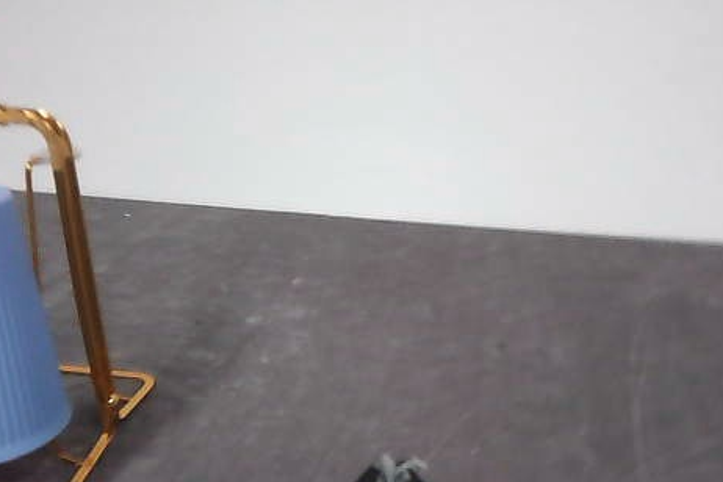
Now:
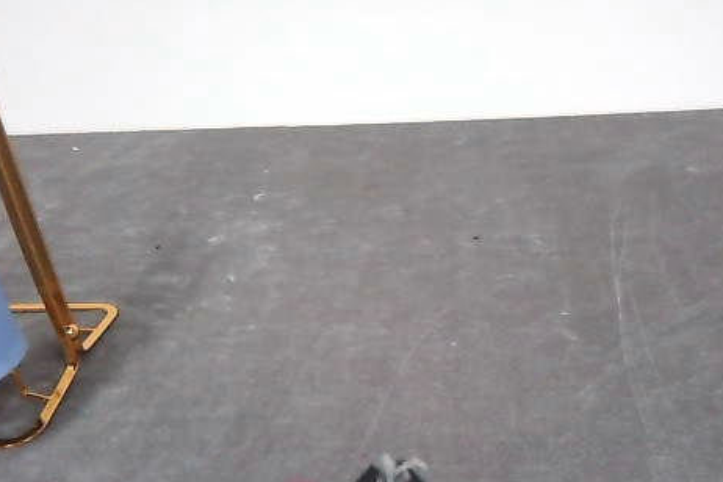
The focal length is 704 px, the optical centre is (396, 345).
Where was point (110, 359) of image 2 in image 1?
[143, 430]
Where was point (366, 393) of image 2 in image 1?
out of view
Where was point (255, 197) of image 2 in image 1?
[294, 282]
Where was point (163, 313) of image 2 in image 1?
[197, 389]
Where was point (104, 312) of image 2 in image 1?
[141, 382]
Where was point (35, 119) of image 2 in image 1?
[92, 182]
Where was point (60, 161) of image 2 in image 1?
[112, 227]
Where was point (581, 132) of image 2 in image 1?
[607, 252]
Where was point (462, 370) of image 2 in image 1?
[480, 479]
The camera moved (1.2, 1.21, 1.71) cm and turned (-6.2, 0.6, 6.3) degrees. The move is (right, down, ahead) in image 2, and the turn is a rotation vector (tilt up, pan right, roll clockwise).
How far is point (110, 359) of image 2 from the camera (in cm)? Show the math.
Match in image 1: (143, 430)
Lens distortion: small
Without the rotation = (143, 430) rotated by (6.2, -0.6, -6.3) degrees = (144, 381)
Disparity in x = 144 - 110 = 34 px
Pixels from centre = 144 - 396 = -252 px
Depth = (focal length × move right - pixels from centre × move ahead) / disparity = (704 × 1.2 - (-252) × 1.71) / 34 = (844.8 - (-430.92)) / 34 = 1275.72 / 34 = 37.5 cm
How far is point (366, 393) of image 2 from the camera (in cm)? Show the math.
Match in image 1: out of view, so can't triangulate
Estimated depth ≈ 34.7 cm
